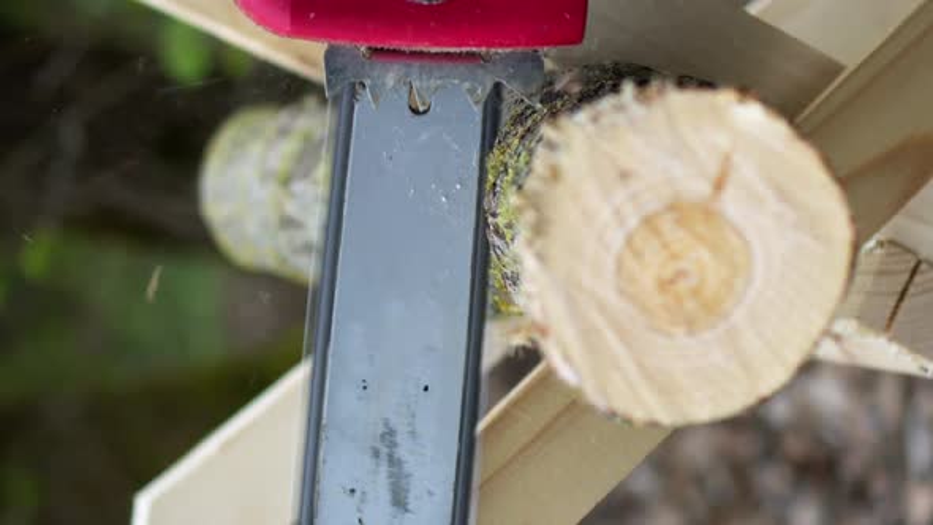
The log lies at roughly 64.9 cm from the camera.
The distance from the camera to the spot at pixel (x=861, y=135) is 83.4 cm.
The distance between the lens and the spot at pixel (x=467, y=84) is 80.1 cm.
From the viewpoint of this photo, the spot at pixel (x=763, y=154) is 64.7 cm away.
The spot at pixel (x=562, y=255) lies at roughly 65.3 cm from the camera.
